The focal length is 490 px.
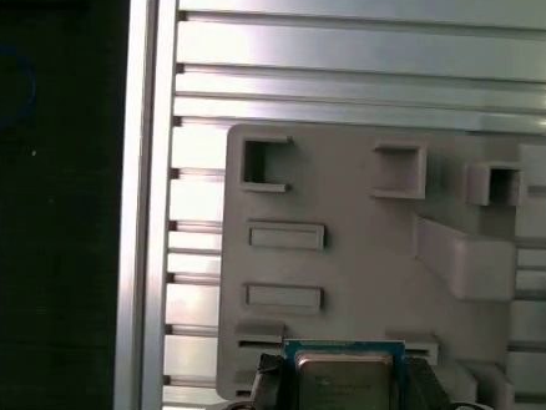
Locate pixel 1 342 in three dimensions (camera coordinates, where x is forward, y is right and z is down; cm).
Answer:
(130.8, -67.8, 34.3)

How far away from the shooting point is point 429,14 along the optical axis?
0.36 m

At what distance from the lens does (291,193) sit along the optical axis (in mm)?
367

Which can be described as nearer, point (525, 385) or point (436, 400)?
point (436, 400)

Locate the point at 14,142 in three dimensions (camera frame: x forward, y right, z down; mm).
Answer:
(1274, -643, -157)

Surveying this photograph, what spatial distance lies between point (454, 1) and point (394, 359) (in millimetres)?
301

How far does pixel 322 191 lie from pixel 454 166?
10.0cm

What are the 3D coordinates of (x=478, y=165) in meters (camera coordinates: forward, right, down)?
(0.326, 0.141, -0.027)

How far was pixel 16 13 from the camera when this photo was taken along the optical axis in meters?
1.25

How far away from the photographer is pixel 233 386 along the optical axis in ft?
1.19

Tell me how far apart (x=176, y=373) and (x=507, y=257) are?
0.888ft

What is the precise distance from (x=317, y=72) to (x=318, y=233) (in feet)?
0.40

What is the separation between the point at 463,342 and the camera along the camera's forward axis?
1.195 feet

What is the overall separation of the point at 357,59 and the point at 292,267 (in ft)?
0.54

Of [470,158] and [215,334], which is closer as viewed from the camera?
[470,158]

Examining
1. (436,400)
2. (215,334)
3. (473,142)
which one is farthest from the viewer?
(215,334)

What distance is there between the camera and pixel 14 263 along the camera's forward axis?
1292mm

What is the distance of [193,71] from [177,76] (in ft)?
0.04

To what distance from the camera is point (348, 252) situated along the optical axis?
1.200 feet

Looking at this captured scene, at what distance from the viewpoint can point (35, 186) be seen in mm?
1277

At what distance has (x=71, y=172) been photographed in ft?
4.15

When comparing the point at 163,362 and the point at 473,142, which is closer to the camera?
the point at 473,142

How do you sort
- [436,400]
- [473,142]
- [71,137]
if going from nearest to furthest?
[436,400] → [473,142] → [71,137]
